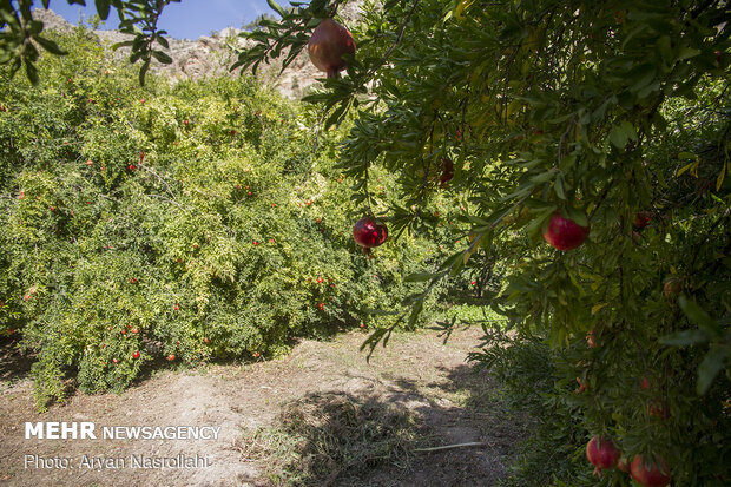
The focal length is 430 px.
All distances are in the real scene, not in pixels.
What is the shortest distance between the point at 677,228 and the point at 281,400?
14.4ft

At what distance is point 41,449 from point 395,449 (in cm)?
342

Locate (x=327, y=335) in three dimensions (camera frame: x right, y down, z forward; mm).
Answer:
(-645, 1547, 7266)

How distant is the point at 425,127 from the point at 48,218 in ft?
18.0

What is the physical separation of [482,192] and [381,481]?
3.11 metres

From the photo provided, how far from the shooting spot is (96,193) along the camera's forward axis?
558 cm

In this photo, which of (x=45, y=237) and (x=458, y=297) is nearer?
(x=45, y=237)

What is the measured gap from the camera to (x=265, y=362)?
618 centimetres

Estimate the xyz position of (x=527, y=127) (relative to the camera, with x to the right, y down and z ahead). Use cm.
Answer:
(49, -35, 131)

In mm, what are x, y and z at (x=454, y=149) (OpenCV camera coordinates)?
(348, -368, 1687)

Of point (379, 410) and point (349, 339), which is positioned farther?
point (349, 339)

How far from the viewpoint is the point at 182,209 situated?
5340 millimetres

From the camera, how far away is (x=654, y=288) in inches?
56.2

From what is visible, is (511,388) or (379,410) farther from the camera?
(379,410)

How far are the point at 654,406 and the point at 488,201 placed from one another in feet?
2.23

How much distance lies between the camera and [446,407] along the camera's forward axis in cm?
493

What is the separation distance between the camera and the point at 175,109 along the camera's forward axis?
5980mm

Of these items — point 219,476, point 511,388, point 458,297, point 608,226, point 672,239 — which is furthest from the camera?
point 458,297

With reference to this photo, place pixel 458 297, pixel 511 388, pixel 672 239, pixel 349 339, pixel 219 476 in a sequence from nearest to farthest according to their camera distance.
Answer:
pixel 672 239, pixel 511 388, pixel 219 476, pixel 349 339, pixel 458 297

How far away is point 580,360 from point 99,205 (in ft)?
19.7

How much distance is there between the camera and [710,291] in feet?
3.82

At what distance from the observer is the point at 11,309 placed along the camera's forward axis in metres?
5.33

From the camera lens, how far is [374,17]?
2.14 meters
